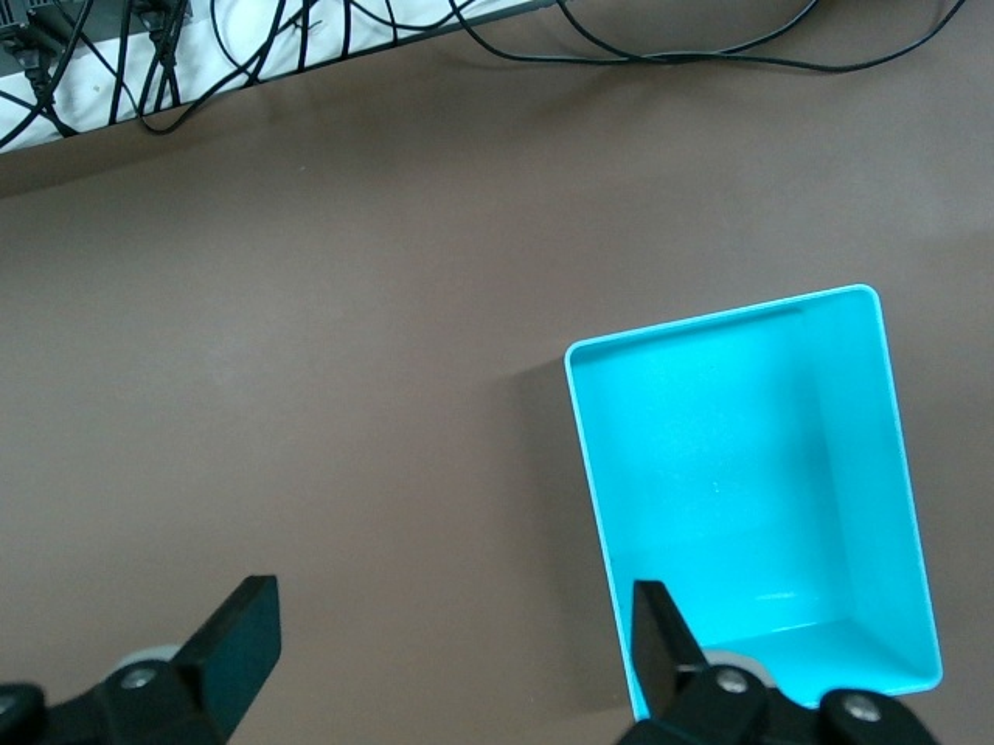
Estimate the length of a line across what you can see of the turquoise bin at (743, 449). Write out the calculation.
Actual size: about 25.5 cm
Edges: (599, 537), (909, 484)
Size in the image = sqrt((909 - 599)^2 + (537 - 484)^2) = 314 px
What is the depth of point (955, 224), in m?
0.545
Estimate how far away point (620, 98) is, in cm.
55.3
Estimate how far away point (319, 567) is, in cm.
57.6
